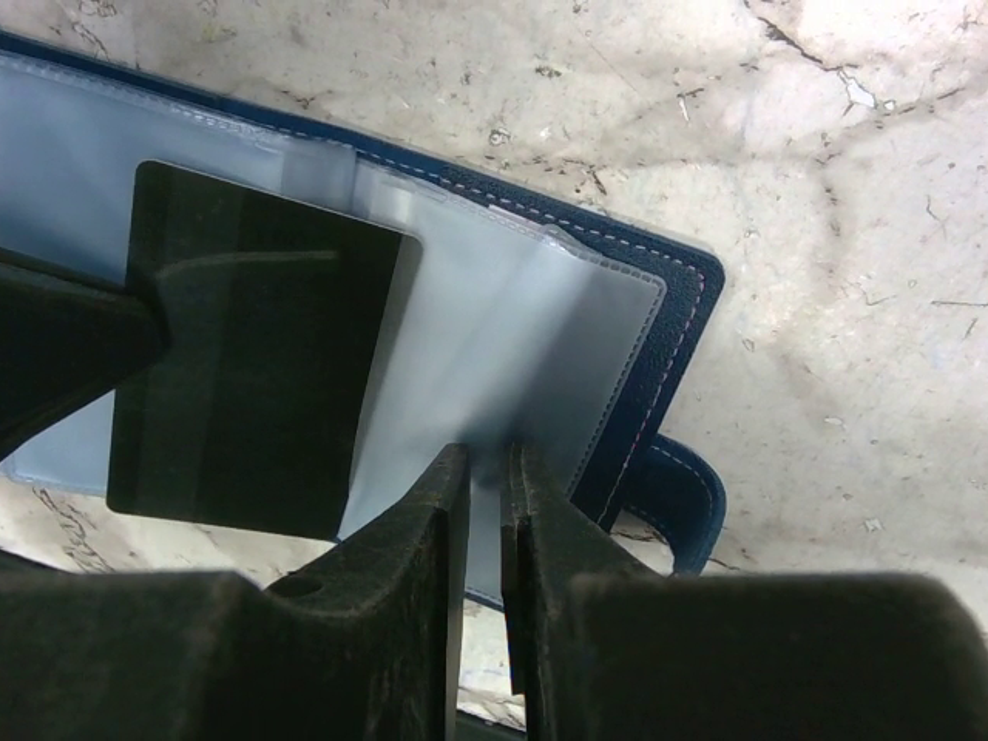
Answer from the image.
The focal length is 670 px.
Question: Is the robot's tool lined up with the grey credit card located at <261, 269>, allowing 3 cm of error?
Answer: No.

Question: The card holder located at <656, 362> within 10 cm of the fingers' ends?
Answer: Yes.

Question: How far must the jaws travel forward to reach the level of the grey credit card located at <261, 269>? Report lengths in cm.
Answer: About 2 cm.

